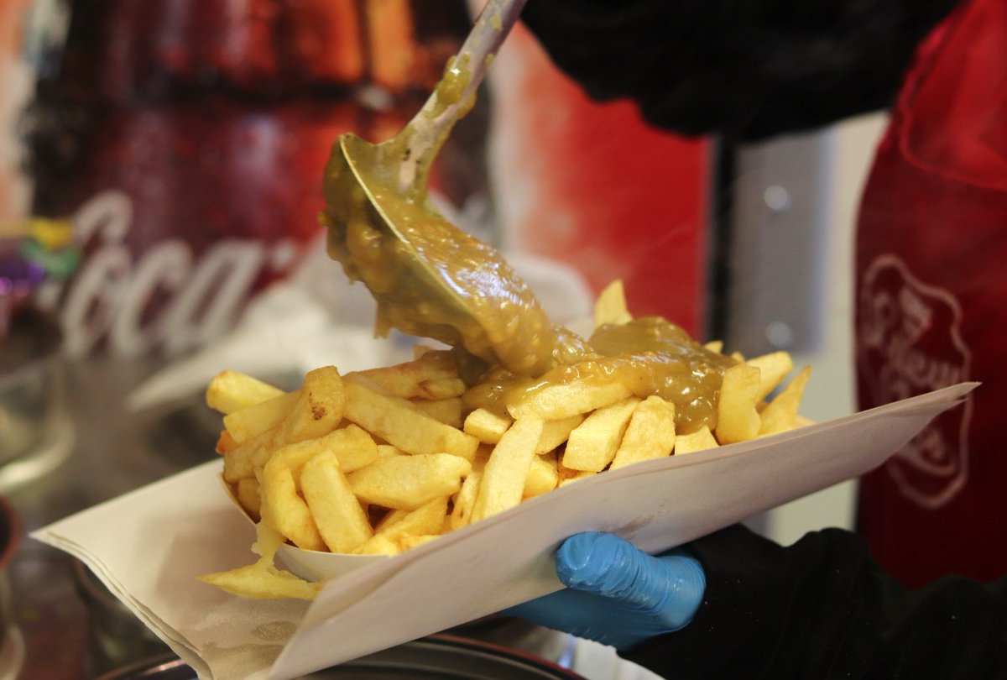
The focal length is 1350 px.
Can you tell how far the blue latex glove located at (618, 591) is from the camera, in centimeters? 48.1 cm
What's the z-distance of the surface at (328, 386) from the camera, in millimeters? 496 mm
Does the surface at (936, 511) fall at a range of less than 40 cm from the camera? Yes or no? no
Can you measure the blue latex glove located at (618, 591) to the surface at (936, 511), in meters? 0.248 m
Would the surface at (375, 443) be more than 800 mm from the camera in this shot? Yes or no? no
